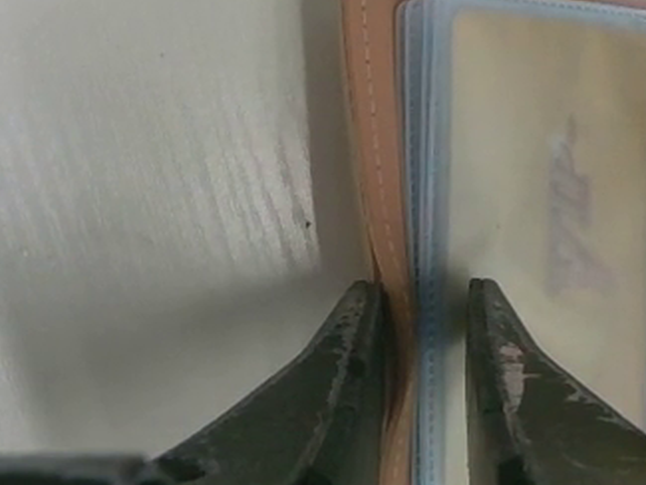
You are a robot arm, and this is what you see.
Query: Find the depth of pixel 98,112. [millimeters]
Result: 141 mm
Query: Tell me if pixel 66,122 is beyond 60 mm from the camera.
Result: Yes
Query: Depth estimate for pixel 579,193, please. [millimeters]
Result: 159 mm
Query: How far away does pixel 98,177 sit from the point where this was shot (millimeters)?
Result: 141 mm
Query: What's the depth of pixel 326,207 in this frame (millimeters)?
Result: 154 mm
